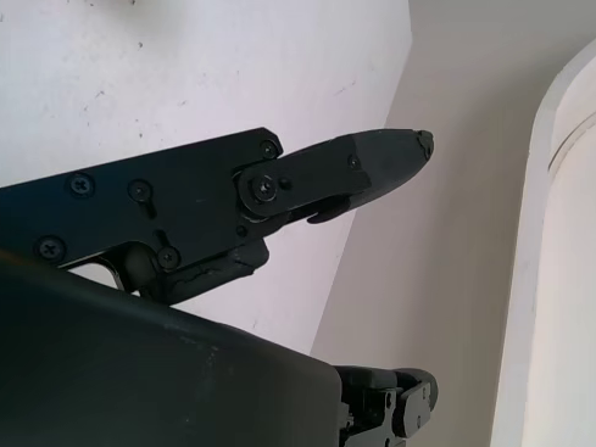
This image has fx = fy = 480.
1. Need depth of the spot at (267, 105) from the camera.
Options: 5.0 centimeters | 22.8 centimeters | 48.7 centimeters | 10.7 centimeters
48.7 centimeters
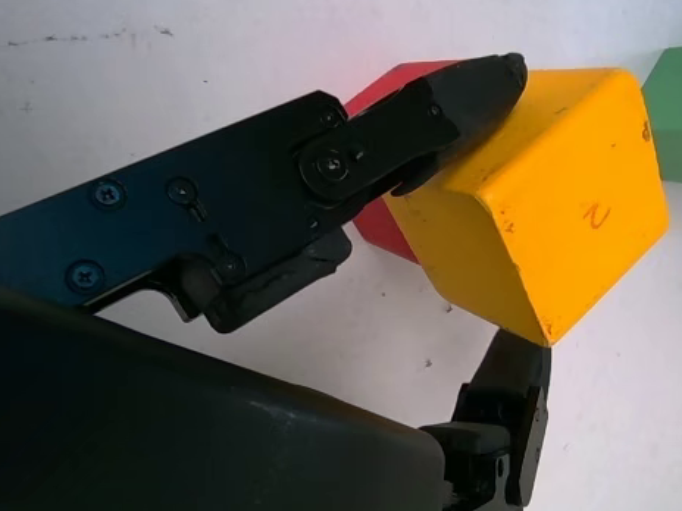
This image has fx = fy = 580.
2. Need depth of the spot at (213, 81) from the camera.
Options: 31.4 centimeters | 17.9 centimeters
17.9 centimeters
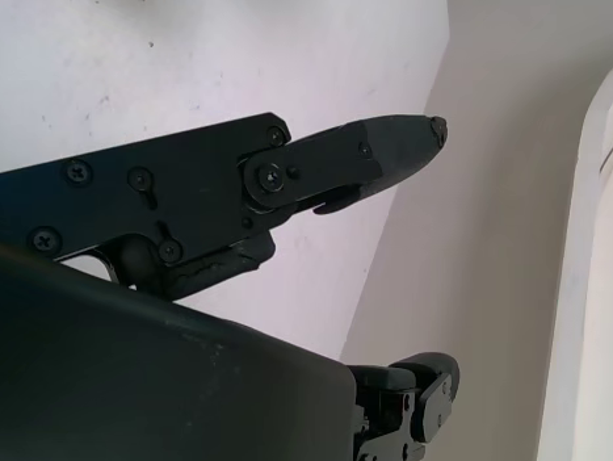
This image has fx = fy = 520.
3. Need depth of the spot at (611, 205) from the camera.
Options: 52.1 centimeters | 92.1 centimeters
92.1 centimeters
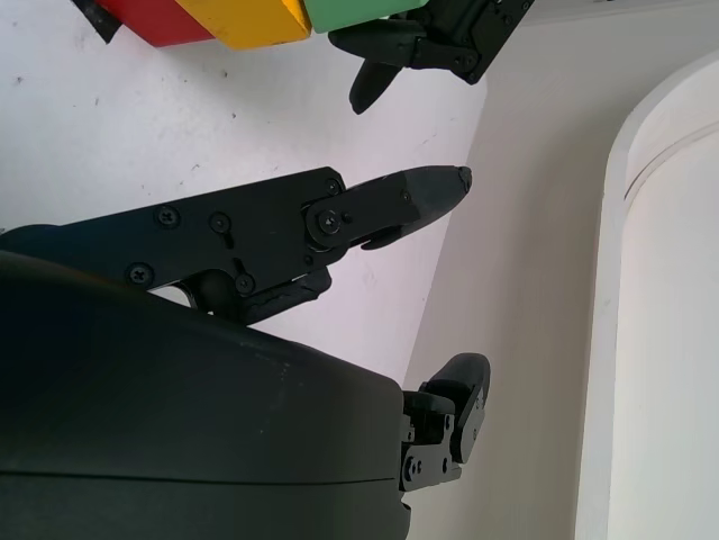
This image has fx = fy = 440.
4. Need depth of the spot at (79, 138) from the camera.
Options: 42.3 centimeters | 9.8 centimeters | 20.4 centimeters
20.4 centimeters
